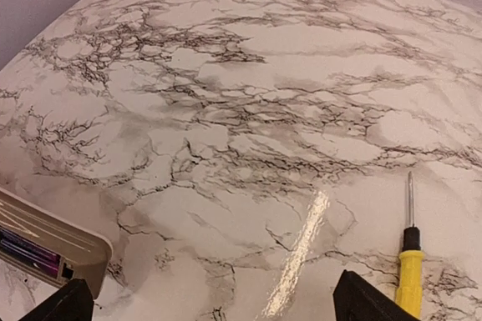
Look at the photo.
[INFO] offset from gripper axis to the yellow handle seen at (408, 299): 128 millimeters right and 61 millimeters down
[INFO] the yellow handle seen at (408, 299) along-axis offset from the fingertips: 20 millimeters
